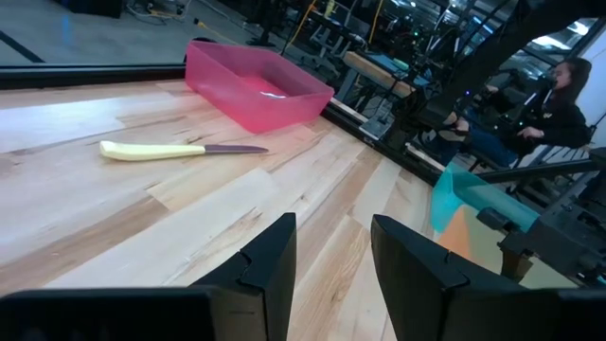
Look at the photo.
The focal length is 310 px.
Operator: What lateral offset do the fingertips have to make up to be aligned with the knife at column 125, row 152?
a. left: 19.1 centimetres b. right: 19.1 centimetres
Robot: a
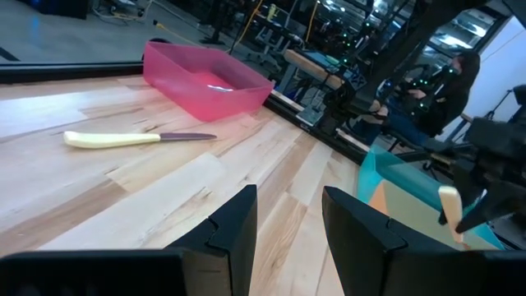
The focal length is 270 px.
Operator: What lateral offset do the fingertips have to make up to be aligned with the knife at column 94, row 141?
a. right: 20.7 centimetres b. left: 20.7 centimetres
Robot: b
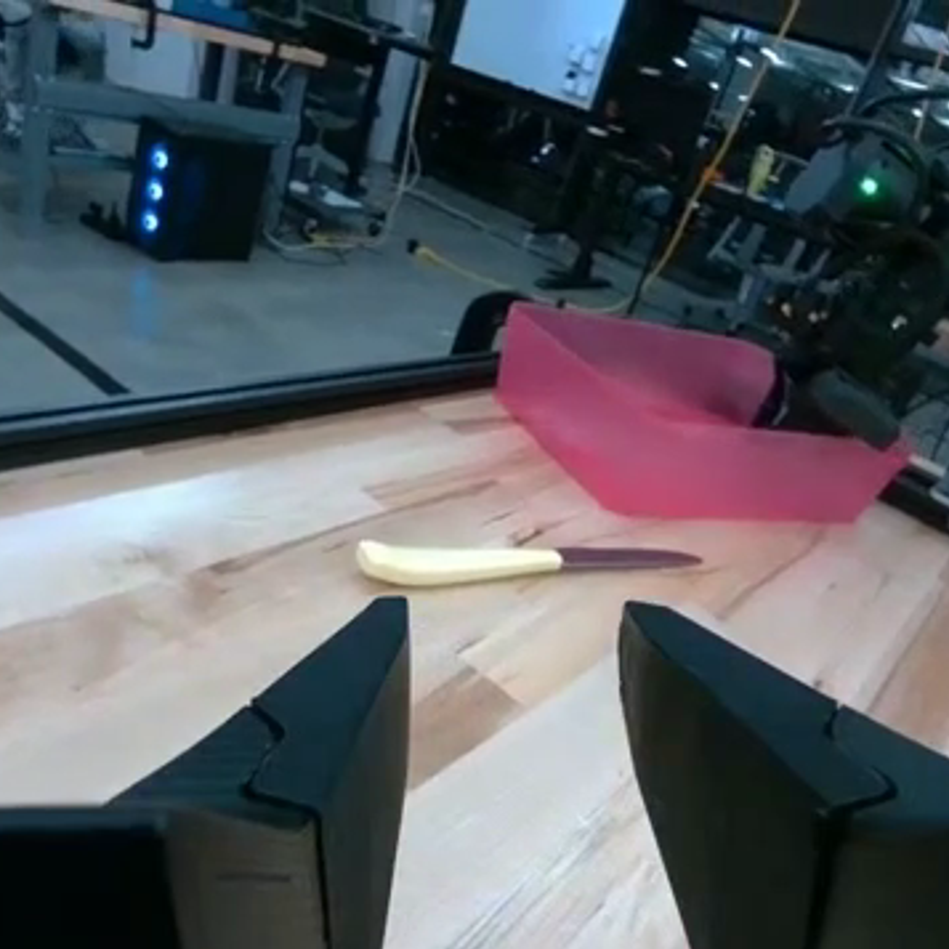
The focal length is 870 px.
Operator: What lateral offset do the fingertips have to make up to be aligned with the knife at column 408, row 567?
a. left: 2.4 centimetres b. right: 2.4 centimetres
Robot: a
